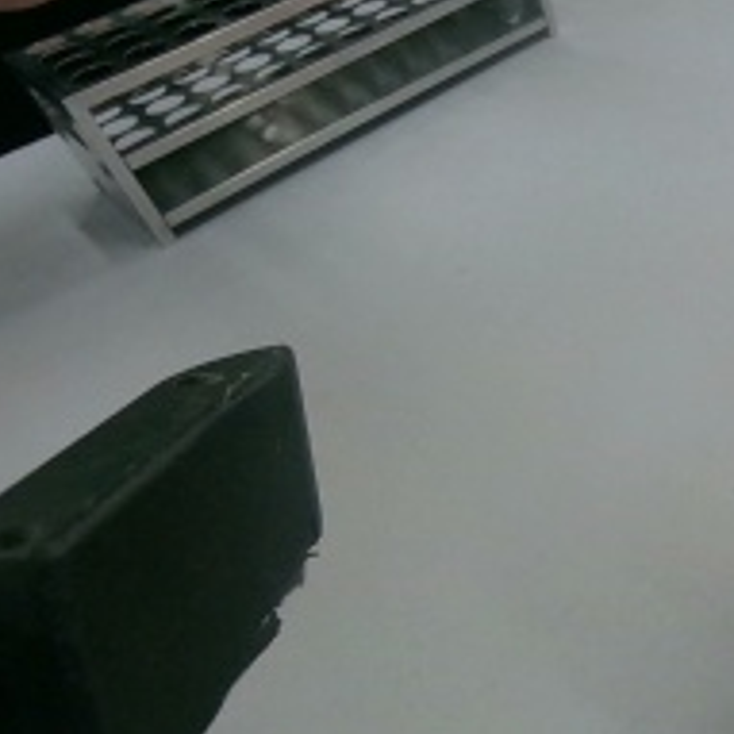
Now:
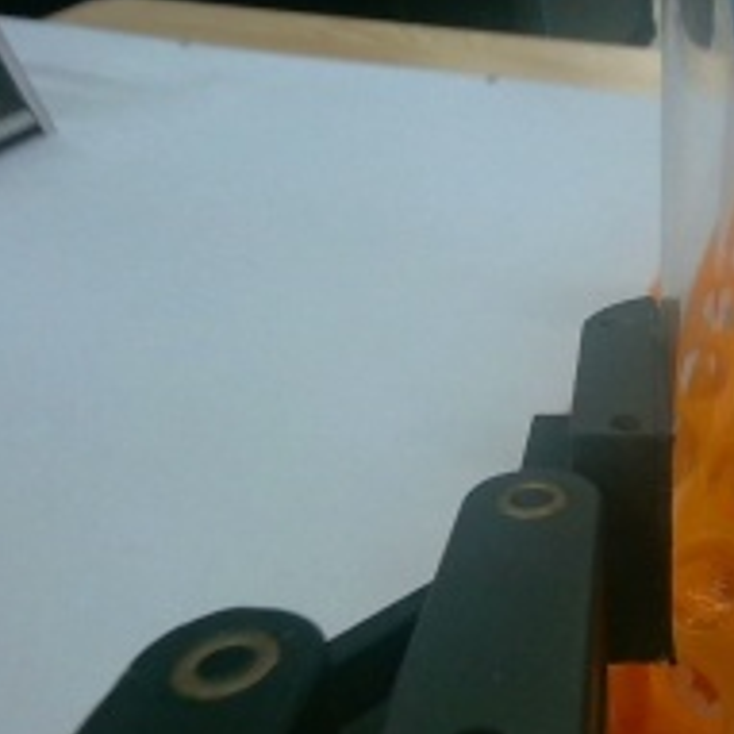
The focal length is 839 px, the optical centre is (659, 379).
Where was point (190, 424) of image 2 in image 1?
[685, 252]
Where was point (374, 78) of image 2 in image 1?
out of view
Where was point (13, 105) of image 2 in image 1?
[534, 13]
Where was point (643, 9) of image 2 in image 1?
out of view
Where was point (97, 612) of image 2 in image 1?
[635, 366]
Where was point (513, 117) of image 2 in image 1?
out of view
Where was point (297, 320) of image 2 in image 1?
out of view
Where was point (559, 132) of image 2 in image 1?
out of view
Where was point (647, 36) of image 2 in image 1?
out of view
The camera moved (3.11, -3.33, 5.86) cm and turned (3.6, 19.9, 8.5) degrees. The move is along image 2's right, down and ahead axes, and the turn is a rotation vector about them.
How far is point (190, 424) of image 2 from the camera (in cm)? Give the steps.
Match in image 1: (685, 252)
Lens distortion: small
With the camera's turn undone = (685, 252) rotated by (-3.6, -19.9, -8.5) degrees = (370, 320)
Shift in x = 370 - 190 = 180 px
Pixels from centre = 370 - 659 = -289 px
Depth = (focal length * move right - pixels from centre * move ahead) / shift = (839 * 3.11 - (-289) * 5.86) / 180 = (2609.29 - (-1693.54)) / 180 = 4302.83 / 180 = 23.9 cm
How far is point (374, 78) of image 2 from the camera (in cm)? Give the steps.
Match in image 1: out of view, so can't triangulate
Estimated depth ~ 40.8 cm
